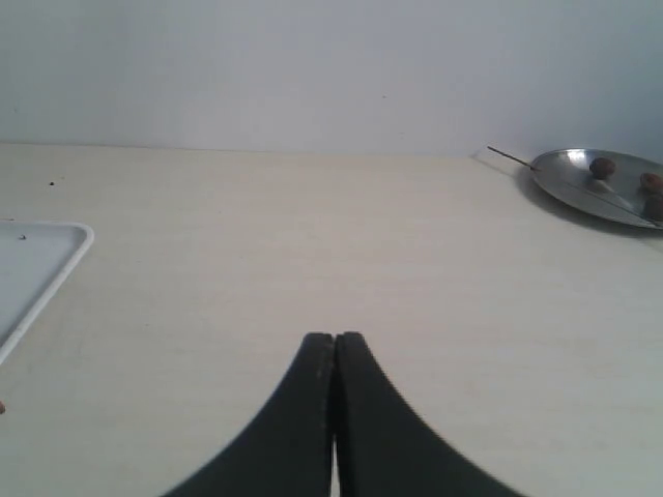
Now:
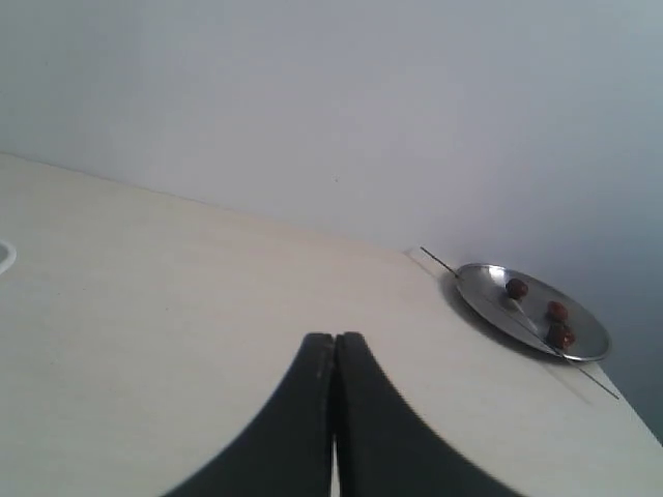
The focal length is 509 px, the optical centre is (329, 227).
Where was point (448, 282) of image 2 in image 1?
[524, 176]
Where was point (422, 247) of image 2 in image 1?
[489, 147]
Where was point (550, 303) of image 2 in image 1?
[643, 176]
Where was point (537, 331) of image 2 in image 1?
[631, 208]
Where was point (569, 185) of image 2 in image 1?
[645, 40]
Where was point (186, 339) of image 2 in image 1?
[266, 279]
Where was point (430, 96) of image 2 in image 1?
out of view
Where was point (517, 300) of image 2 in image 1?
[604, 180]
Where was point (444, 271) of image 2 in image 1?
[518, 166]
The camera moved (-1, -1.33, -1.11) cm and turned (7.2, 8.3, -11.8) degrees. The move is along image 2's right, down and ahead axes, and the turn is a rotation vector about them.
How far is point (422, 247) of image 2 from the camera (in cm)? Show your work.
In image 1: (489, 147)
Lens distortion: small
Corrected for the turn = (489, 147) rotated by (-7.2, -8.3, 11.8) degrees = (416, 238)
Disparity in y = 238 - 247 = -9 px, too small to triangulate
Depth ≈ 71.9 cm
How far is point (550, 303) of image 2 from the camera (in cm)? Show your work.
In image 1: (643, 176)
Lens distortion: small
Corrected for the turn = (643, 176) rotated by (-7.2, -8.3, 11.8) degrees = (547, 295)
Disparity in y = 295 - 303 = -8 px, too small to triangulate
Depth ≈ 68.0 cm
